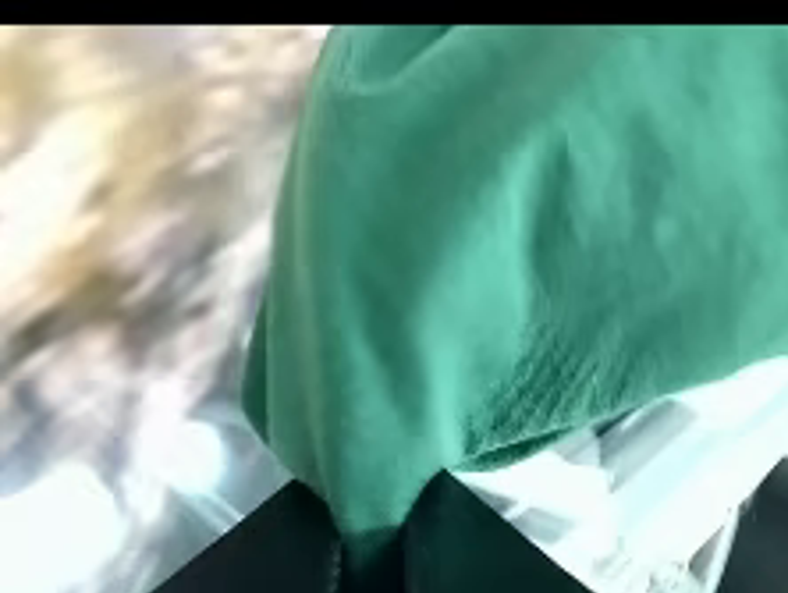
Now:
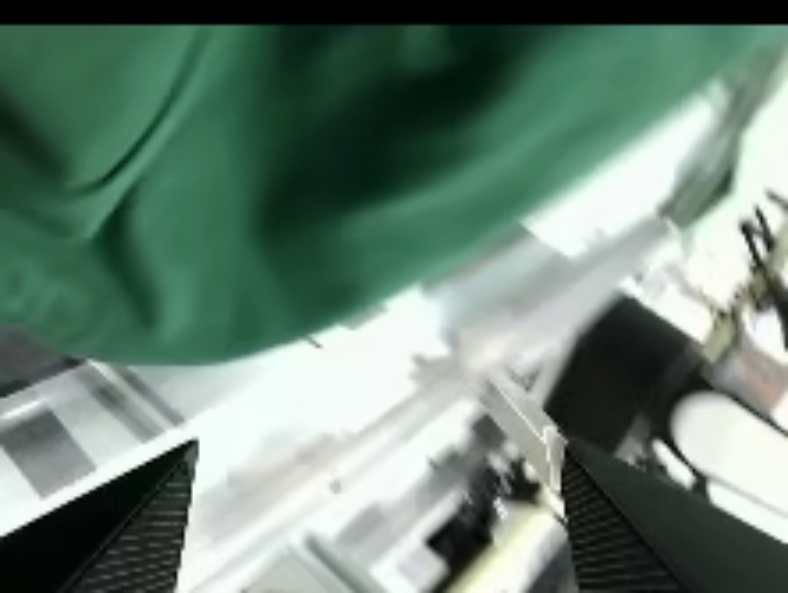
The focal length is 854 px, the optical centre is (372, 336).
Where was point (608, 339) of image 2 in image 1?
[768, 505]
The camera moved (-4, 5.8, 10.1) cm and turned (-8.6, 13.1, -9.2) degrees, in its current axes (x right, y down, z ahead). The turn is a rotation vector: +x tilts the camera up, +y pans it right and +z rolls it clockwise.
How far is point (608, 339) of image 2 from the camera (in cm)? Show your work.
In image 1: (768, 505)
Lens distortion: small
Without the rotation = (768, 505) rotated by (8.6, -13.1, 9.2) degrees = (526, 408)
Parallax in x = 526 - 608 = -82 px
Pixels from centre = 526 - 372 = 154 px
Depth = (focal length * move right - pixels from centre * move ahead) / parallax = (854 * (-4) - 154 * 10.1) / (-82) = (-3416 - 1555.4) / (-82) = -4971.4 / (-82) = 60.6 cm
